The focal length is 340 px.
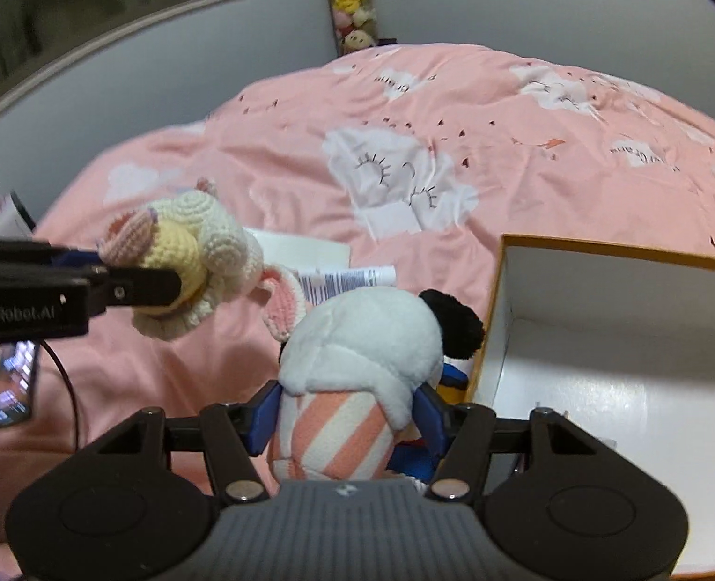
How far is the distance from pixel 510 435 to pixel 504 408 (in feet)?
0.735

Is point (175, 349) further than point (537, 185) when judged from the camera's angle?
No

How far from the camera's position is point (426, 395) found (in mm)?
116

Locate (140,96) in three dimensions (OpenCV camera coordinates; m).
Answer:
(-0.881, -0.814, 1.079)

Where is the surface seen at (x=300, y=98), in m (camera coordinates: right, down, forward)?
(-0.124, -0.434, 0.699)

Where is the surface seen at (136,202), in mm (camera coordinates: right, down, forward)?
(-261, -107, 350)

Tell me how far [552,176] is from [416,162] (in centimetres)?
18.8

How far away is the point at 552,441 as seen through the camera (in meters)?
0.074

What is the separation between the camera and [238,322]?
0.889 ft

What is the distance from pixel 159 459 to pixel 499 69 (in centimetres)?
86.6

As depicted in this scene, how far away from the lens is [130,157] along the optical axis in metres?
0.455

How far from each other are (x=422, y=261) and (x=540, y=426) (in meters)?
0.301

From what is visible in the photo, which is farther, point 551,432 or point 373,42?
point 373,42

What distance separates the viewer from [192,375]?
25.3 centimetres

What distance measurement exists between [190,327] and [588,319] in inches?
12.81

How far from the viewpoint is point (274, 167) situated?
0.461 meters

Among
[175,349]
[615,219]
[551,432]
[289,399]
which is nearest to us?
[551,432]

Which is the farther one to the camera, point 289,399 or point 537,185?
point 537,185

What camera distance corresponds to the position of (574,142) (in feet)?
1.627

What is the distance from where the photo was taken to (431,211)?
43.0 cm

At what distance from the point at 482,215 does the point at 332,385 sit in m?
0.346

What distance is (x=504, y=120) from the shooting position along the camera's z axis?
54.4 centimetres

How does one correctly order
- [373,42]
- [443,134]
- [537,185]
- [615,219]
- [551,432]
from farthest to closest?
[373,42]
[443,134]
[537,185]
[615,219]
[551,432]
